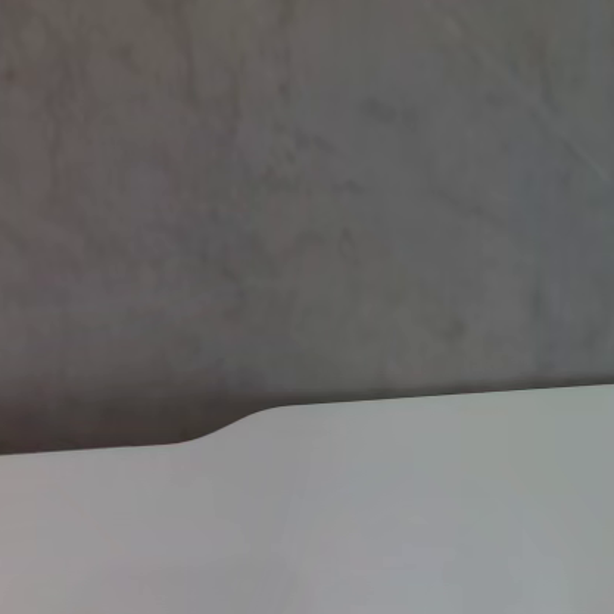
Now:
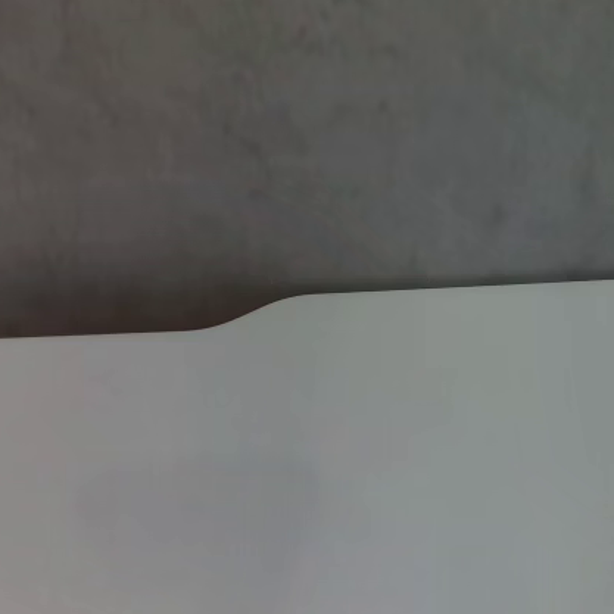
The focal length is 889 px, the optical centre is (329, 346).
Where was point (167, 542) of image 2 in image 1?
out of view
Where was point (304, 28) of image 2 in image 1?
[272, 169]
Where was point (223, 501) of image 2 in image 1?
[202, 612]
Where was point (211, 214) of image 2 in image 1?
[191, 333]
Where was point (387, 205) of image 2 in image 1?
[356, 322]
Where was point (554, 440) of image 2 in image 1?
[518, 545]
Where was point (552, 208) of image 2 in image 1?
[509, 322]
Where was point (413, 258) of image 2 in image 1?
[382, 369]
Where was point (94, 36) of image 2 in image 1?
[81, 178]
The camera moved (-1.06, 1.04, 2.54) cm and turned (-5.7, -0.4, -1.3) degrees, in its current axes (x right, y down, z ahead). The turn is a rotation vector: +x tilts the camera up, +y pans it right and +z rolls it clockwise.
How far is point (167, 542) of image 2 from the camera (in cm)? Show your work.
Same point in image 1: out of view, so can't triangulate
Depth ≈ 38.3 cm
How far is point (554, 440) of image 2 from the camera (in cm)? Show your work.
Same point in image 1: (518, 545)
Lens distortion: small
With the camera's turn undone = (518, 545) rotated by (5.7, 0.4, 1.3) degrees = (518, 458)
Disparity in x = 518 − 554 = -36 px
Pixels from centre = 518 − 329 = 189 px
Depth = (focal length × move right − pixels from centre × move ahead) ÷ disparity = (889 × (-1.06) − 189 × 2.54) ÷ (-36) = (-942.34 − 480.06) ÷ (-36) = -1422.4 ÷ (-36) = 39.5 cm
